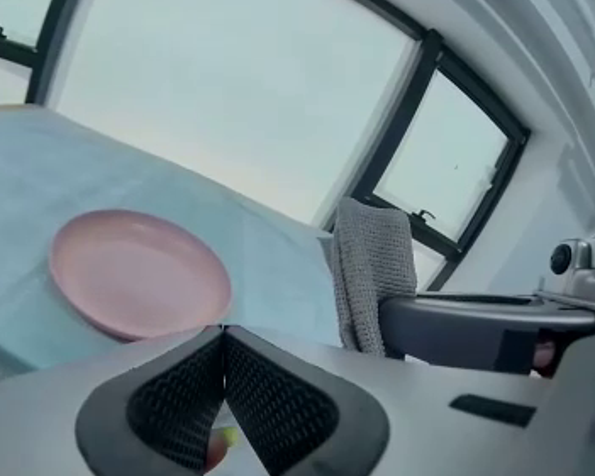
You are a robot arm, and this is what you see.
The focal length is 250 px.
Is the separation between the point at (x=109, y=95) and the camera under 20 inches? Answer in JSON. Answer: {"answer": false}
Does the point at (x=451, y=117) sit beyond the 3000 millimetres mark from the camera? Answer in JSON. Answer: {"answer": false}
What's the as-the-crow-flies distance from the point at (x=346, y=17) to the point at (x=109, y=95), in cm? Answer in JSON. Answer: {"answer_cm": 118.3}
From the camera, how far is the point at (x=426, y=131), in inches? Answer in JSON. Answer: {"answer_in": 48.7}
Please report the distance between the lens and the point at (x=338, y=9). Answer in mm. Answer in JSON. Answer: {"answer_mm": 920}
